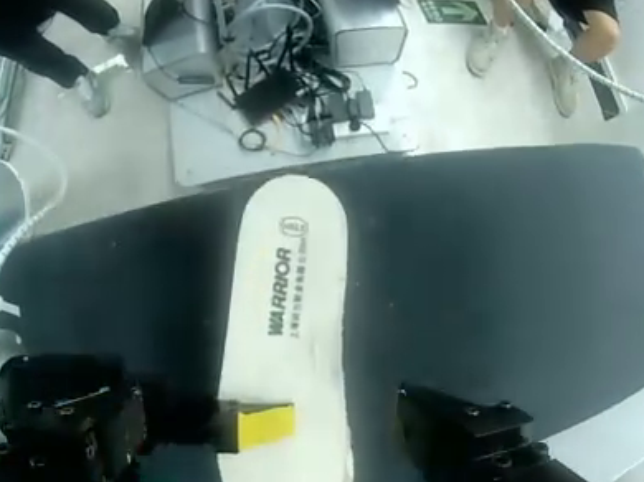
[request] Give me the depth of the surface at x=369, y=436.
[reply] Approximately 35.5cm
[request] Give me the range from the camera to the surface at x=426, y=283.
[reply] Approximately 38.3cm
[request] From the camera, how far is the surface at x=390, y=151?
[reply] Approximately 109.8cm
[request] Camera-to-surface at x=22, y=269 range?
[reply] Approximately 40.9cm
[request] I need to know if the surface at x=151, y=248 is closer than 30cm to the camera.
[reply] No
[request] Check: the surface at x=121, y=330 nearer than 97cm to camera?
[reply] Yes
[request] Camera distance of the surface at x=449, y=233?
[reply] Approximately 39.1cm
